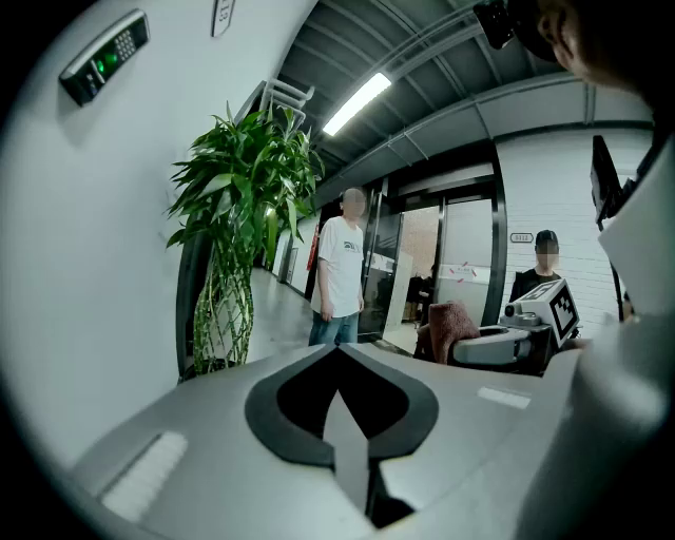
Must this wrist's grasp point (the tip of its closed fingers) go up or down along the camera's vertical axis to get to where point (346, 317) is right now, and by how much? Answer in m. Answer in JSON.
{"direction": "down", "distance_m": 0.353}

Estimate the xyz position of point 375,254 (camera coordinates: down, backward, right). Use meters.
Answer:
(-0.204, -2.606, 0.648)

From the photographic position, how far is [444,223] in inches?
83.22

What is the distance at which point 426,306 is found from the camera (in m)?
2.152

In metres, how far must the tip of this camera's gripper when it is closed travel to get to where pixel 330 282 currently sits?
0.979

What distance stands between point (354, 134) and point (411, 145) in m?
0.958

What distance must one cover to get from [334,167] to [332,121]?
4.573ft

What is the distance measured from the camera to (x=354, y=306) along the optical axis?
47.72 inches

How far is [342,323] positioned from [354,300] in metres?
0.214

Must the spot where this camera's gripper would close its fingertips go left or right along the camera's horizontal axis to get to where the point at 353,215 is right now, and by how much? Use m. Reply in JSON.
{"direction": "right", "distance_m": 0.120}

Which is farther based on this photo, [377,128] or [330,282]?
[377,128]

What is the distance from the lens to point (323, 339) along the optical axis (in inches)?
42.74

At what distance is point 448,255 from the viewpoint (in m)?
2.026

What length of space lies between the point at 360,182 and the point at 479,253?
253.9 cm

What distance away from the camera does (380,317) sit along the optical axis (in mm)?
2826

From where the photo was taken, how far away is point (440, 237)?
2132mm

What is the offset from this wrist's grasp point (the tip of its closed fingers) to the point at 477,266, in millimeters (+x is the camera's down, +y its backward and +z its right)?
(-61, -1560, 1798)

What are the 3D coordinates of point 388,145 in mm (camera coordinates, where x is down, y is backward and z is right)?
(-1725, -1874, 728)

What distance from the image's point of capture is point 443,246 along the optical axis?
2.107 m

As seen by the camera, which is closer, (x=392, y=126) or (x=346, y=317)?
(x=346, y=317)

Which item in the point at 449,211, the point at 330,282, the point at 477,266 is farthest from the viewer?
the point at 449,211

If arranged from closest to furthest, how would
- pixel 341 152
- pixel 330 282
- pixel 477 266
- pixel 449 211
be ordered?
pixel 330 282 < pixel 477 266 < pixel 449 211 < pixel 341 152

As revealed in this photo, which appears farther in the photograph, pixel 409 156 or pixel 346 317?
pixel 409 156

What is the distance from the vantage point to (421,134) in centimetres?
154.0

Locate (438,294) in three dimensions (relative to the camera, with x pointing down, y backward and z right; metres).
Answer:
(0.400, -2.045, 1.447)

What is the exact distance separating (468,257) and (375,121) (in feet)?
7.572

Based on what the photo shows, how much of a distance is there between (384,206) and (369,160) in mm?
814
